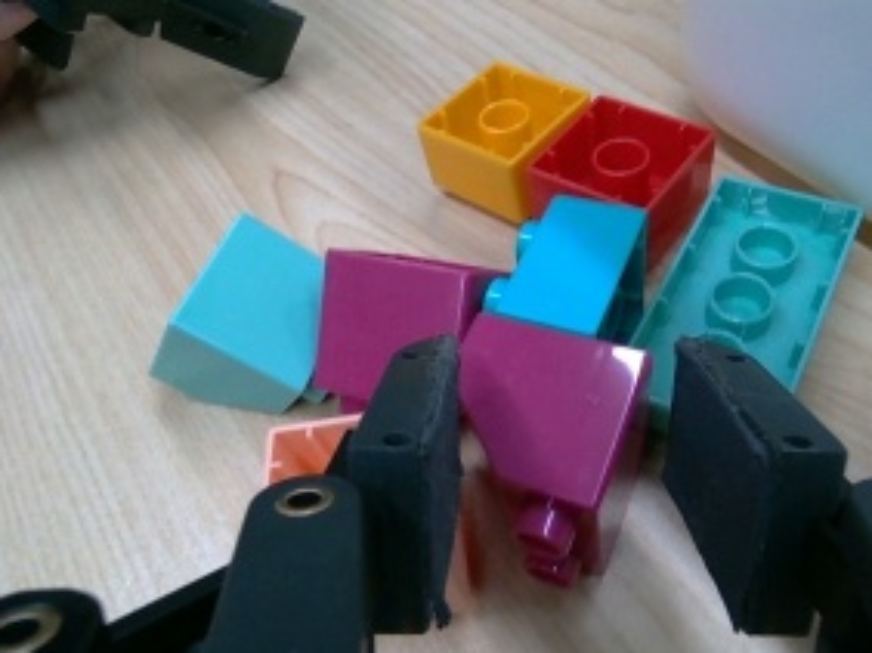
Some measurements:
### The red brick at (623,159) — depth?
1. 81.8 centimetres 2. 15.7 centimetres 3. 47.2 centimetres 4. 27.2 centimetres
2

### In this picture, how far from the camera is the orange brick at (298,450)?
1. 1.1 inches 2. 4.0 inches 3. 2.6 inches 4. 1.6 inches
2

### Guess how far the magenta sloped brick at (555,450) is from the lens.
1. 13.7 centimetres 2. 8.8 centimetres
2

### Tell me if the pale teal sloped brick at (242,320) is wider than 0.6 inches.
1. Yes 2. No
1

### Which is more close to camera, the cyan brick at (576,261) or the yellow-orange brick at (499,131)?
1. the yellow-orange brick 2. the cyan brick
2

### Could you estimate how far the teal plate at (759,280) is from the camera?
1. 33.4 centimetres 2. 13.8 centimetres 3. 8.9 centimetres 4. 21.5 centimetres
2

